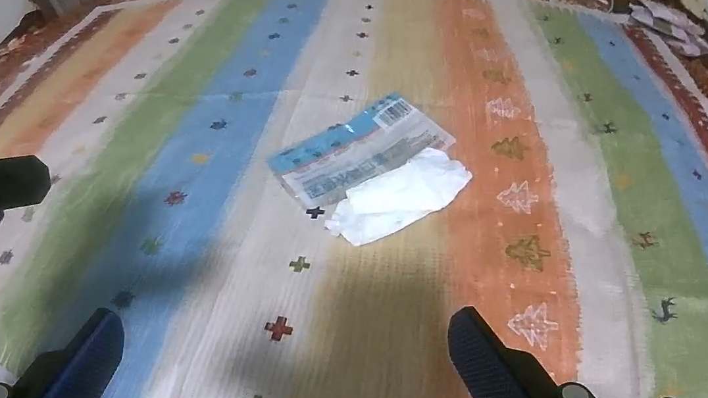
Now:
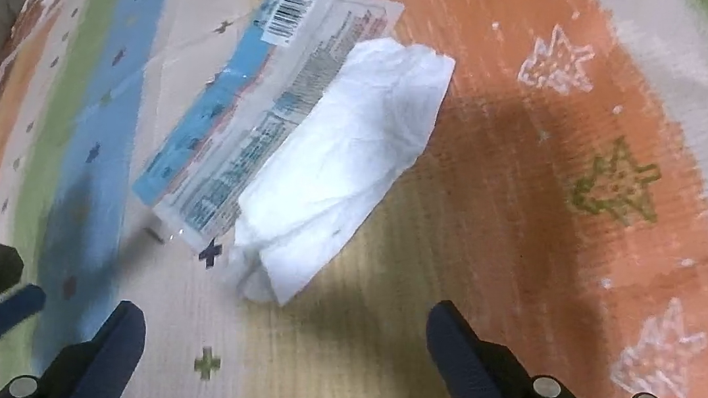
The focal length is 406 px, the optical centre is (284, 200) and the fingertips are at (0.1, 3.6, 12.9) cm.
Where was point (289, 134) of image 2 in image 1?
[380, 174]
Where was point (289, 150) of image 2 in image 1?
[382, 181]
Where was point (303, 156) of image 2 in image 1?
[388, 185]
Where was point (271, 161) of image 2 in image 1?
[369, 182]
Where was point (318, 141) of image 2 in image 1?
[397, 181]
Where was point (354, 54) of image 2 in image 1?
[424, 152]
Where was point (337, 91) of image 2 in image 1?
[414, 164]
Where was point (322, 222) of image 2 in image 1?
[390, 216]
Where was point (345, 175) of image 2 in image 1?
[407, 201]
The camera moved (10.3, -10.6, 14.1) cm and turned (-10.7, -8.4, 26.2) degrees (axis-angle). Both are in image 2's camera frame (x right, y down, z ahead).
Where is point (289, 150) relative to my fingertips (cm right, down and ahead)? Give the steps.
Same point in image 1: (382, 181)
Lens distortion: small
Without the rotation = (382, 181) rotated by (10.7, 8.4, -26.2) degrees = (412, 44)
Disparity in x = 412 - 289 = 123 px
Pixels from centre = 412 - 284 = 128 px
Depth = (focal length * move right - pixels from centre * move ahead) / disparity = (406 * 10.3 - 128 * 14.1) / 123 = (4181.8 - 1804.8) / 123 = 2377 / 123 = 19.3 cm
Right of the camera = (x - centre x) * depth / focal length = (289 - 284) * 19.3 / 406 = 0.2 cm
Down from the camera = (y - centre y) * depth / focal length = (150 - 200) * 19.3 / 406 = -2.4 cm
From the fingertips = (right, down, depth) - fingertips = (0.2, -2.4, 19.3) - (0.1, 3.6, 12.9) = (0.1, -6.0, 6.4) cm
Between the fingers? no
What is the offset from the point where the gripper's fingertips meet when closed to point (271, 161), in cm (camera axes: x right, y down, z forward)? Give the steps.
Same point in image 1: (369, 182)
Lens distortion: small
Without the rotation = (369, 182) rotated by (10.7, 8.4, -26.2) degrees = (400, 52)
Disparity in x = 400 - 271 = 129 px
Pixels from centre = 400 - 284 = 116 px
Depth = (focal length * move right - pixels from centre * move ahead) / disparity = (406 * 10.3 - 116 * 14.1) / 129 = (4181.8 - 1635.6) / 129 = 2546.2 / 129 = 19.7 cm
Right of the camera = (x - centre x) * depth / focal length = (271 - 284) * 19.7 / 406 = -0.6 cm
Down from the camera = (y - centre y) * depth / focal length = (161 - 200) * 19.7 / 406 = -1.9 cm
From the fingertips = (right, down, depth) - fingertips = (-0.6, -1.9, 19.7) - (0.1, 3.6, 12.9) = (-0.7, -5.5, 6.8) cm
Between the fingers? no
